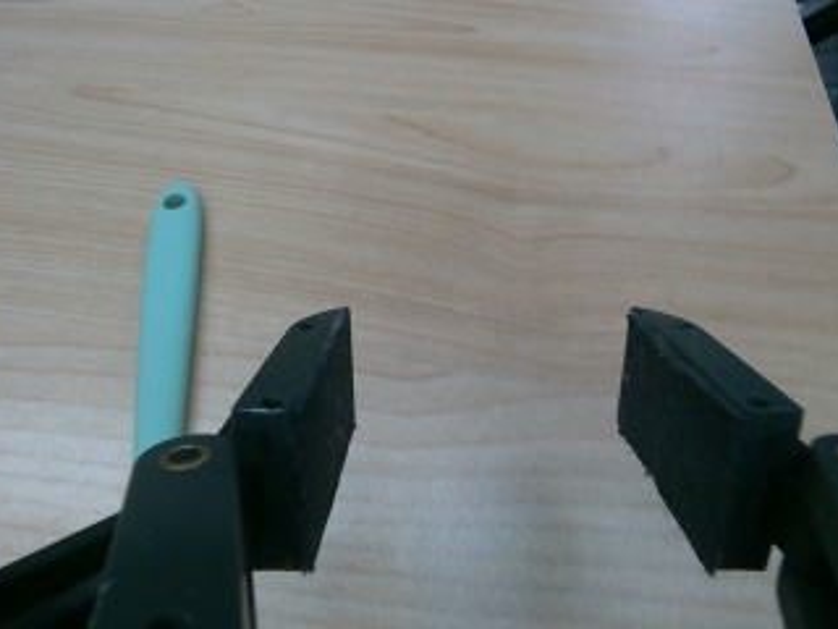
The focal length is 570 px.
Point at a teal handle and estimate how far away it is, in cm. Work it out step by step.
Pixel: (168, 315)
Edge pixels: (139, 319), (194, 323)
Apparent size = √((194 - 139)² + (323 - 319)²) = 55 px
True size ≈ 1.5 cm
Distance = focal length × true size / apparent size = 570 × 1.5 / 55 = 15.5 cm
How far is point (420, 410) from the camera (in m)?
0.15
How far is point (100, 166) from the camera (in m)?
0.19
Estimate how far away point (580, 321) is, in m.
0.17
